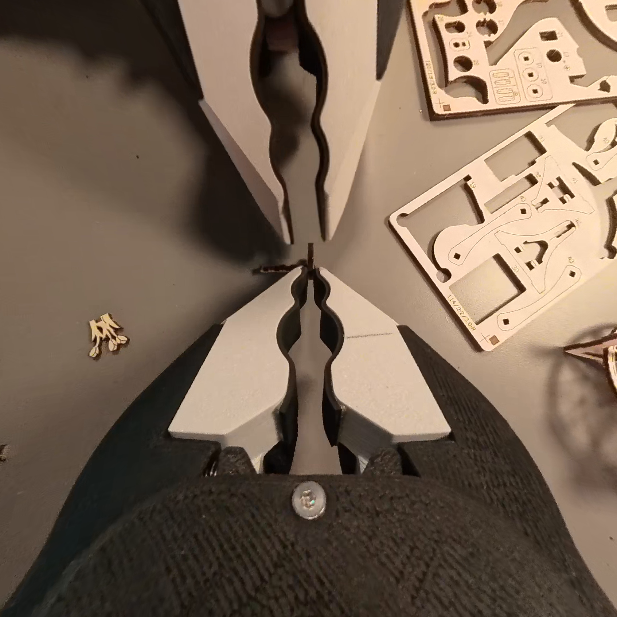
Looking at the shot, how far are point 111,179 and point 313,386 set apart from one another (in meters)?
0.162

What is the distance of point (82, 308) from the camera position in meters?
0.158

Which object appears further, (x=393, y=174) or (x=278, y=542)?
(x=393, y=174)

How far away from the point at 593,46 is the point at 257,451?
11.53 inches

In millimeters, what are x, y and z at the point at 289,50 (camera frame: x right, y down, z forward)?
(-12, -153, 167)

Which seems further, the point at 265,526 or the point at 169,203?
the point at 169,203

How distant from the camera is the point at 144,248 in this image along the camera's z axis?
161mm

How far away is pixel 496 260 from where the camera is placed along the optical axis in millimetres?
163

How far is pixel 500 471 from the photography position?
59mm

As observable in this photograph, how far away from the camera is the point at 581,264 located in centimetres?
16.1

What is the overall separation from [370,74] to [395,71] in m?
0.097

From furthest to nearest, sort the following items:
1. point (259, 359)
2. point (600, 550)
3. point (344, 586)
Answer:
point (600, 550) > point (259, 359) > point (344, 586)

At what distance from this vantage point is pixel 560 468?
15.4cm

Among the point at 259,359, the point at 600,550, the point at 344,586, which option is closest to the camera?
the point at 344,586

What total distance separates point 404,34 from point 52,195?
229mm

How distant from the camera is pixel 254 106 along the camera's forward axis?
10.4 cm

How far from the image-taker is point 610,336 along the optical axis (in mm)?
135

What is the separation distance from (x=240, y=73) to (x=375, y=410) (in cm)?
11.7

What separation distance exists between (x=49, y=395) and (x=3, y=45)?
0.682 feet

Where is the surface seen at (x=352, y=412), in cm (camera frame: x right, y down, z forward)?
(1.0, 2.4, 7.0)

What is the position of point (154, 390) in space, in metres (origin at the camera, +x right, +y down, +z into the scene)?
(-0.039, 0.021, 0.076)

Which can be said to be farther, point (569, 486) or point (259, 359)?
point (569, 486)

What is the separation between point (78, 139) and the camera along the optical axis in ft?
0.544
